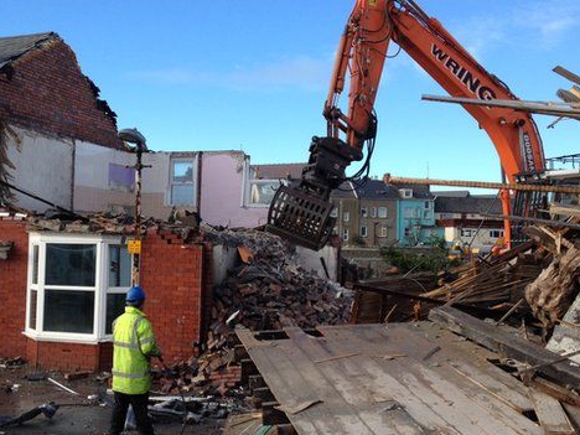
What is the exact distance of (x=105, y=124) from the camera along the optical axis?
56.1ft

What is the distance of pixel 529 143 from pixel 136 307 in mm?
6745

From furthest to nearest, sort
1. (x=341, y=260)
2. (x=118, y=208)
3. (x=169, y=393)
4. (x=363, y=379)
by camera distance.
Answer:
(x=341, y=260) → (x=118, y=208) → (x=169, y=393) → (x=363, y=379)

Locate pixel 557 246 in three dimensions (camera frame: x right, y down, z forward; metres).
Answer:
(2.06, 0.22, 5.24)

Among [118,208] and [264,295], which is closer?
[264,295]

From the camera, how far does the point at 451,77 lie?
10301mm

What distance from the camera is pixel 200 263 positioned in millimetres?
11201

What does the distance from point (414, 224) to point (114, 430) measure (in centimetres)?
6854

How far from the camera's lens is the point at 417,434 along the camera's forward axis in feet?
11.0

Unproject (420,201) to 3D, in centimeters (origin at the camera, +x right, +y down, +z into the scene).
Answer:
(1443, -178, 7441)

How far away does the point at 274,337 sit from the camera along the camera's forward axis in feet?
18.8

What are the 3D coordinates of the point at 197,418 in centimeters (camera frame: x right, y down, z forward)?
(-121, 262, 865)

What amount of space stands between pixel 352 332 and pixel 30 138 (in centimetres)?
1082

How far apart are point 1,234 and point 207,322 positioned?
4457 mm

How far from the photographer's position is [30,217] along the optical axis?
1222cm

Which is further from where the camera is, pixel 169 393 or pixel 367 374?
pixel 169 393

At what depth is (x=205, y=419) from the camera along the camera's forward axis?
8.75 meters

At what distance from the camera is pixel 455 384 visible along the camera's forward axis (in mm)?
4143

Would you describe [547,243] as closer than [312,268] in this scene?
Yes

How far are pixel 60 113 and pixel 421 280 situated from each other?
11119mm

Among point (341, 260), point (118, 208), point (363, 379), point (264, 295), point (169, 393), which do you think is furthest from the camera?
point (341, 260)

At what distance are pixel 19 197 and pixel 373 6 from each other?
8485 millimetres

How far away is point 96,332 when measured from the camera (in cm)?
1135
